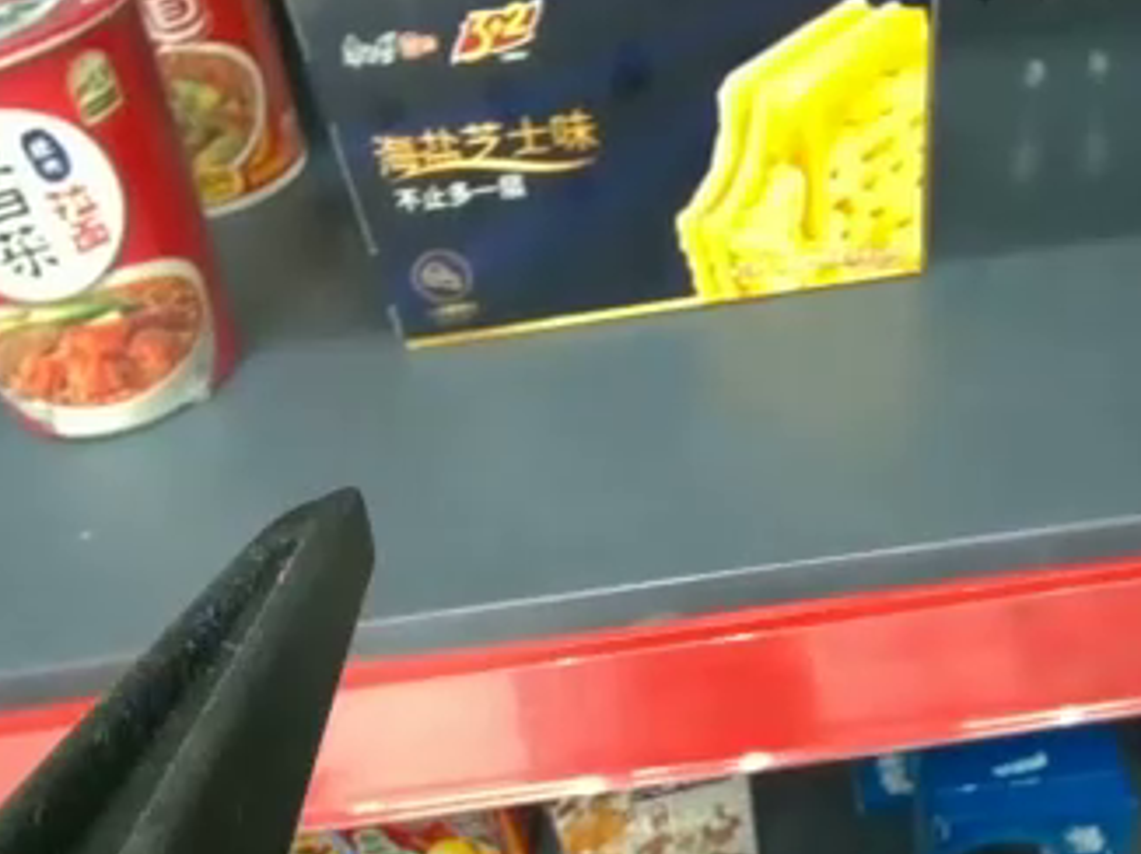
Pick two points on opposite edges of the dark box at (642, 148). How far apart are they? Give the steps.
Actual span ≈ 15.6 cm
Edges: (337, 148), (925, 148)
Apparent span = 925 − 337 = 588 px
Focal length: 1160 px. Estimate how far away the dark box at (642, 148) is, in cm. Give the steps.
Depth = focal length × actual span ÷ apparent span = 1160 × 15.6 ÷ 588 = 30.8 cm
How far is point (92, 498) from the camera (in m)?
0.304
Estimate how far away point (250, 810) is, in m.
0.091
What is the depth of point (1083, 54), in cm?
44.6
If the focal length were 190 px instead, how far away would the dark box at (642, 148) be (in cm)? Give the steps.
Depth = focal length × actual span ÷ apparent span = 190 × 15.6 ÷ 588 = 5.0 cm
